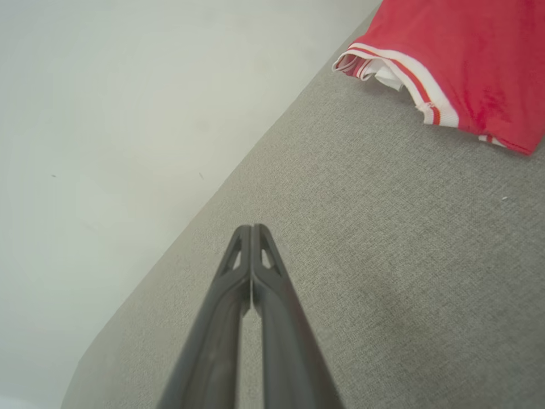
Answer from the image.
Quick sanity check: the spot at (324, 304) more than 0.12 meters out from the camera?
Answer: Yes
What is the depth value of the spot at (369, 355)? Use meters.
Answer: 0.162 meters
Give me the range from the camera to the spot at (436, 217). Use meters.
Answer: 0.180 meters
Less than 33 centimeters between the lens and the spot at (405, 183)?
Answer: Yes
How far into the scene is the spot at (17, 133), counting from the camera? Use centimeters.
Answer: 51.8 centimeters
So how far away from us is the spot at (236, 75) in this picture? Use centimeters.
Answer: 56.0 centimeters
